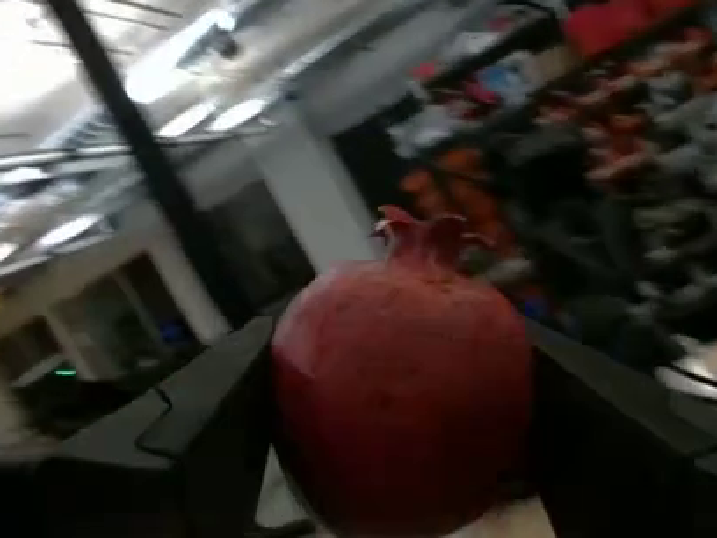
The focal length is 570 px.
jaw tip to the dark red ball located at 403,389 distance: 2.9 centimeters
